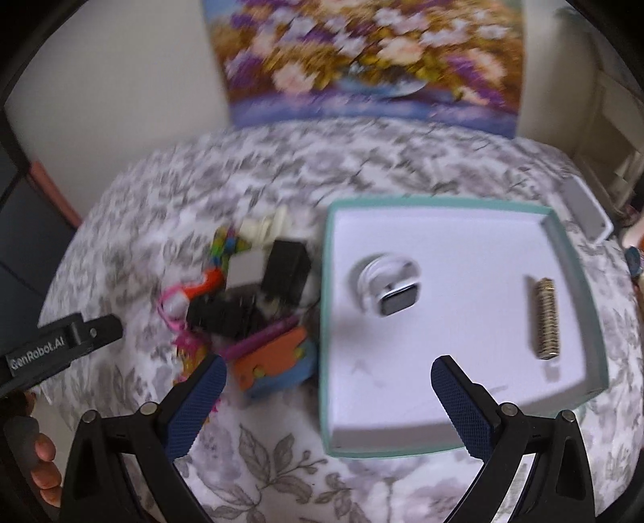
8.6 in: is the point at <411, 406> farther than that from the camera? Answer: no
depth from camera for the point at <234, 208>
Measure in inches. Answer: approximately 12.2 in
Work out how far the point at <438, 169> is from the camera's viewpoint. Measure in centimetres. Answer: approximately 29.3 cm
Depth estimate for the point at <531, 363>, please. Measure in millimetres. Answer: approximately 162 mm
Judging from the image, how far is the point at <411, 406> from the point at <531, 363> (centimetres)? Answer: approximately 12.5 cm
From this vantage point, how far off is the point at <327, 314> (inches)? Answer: approximately 7.5 in
